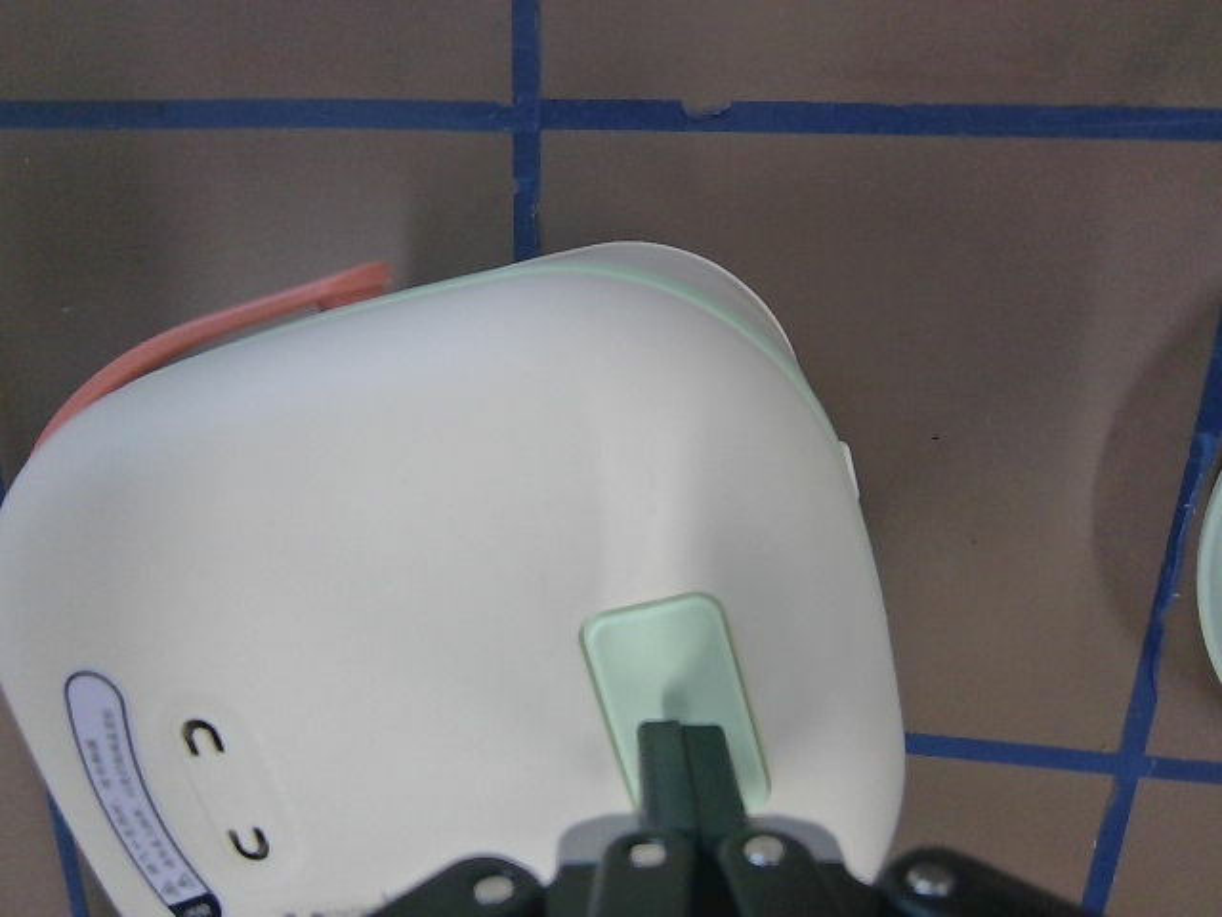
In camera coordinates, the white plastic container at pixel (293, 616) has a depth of 0.162 m.
